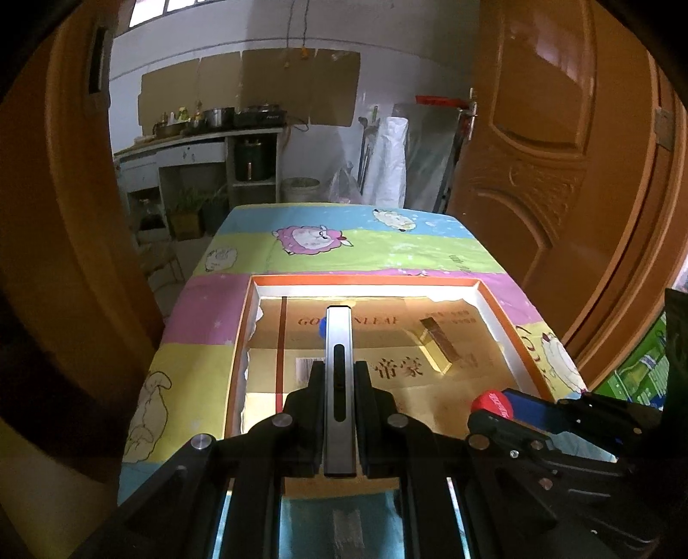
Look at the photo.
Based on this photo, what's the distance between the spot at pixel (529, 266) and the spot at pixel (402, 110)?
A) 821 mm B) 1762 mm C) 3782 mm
B
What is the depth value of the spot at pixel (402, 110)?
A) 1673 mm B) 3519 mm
A
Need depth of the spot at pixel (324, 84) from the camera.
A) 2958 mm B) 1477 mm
B
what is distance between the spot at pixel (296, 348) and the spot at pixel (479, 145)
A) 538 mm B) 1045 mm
B
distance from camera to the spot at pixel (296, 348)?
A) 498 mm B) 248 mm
B
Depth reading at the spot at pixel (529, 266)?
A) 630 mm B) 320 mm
A
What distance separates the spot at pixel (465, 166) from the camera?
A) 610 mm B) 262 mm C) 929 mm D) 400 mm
C
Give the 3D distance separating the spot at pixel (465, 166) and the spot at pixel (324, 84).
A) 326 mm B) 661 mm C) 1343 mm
C
